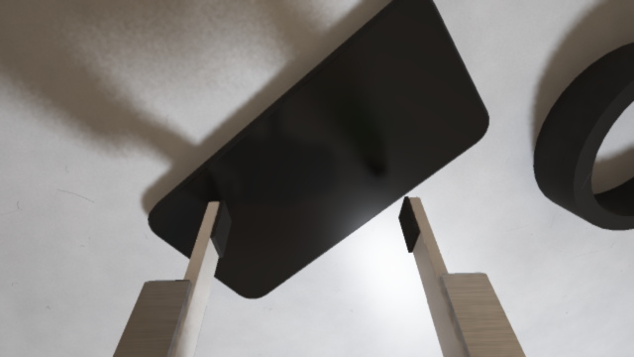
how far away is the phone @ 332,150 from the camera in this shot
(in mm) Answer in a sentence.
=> The z-distance from the camera to the phone @ 332,150 is 132 millimetres.
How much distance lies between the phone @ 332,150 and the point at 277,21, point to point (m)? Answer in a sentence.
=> The distance of the phone @ 332,150 from the point at 277,21 is about 0.057 metres.
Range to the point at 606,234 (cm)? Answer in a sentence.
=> From where the picture was taken, the point at 606,234 is about 19.1 centimetres away.
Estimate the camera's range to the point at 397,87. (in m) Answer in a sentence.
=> In this image, the depth of the point at 397,87 is roughly 0.125 metres.
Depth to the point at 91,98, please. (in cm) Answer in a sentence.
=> The point at 91,98 sits 11.8 centimetres from the camera.
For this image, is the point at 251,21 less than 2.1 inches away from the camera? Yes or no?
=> No
